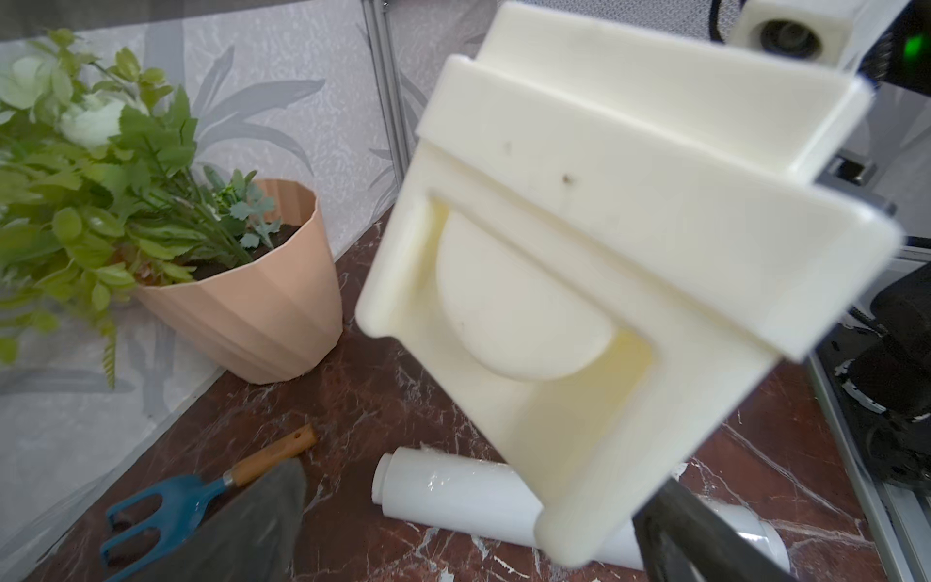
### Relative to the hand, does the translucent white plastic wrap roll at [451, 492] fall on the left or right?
Left.

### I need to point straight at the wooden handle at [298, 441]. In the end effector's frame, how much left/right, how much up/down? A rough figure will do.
7 in to the left, then 8 in down.

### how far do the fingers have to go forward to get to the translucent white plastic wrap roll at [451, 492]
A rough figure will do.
Approximately 5 in.

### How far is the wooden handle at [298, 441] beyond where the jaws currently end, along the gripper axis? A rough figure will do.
Approximately 7 in.

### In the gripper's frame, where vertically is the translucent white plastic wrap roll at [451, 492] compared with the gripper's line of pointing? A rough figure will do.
7 in down.

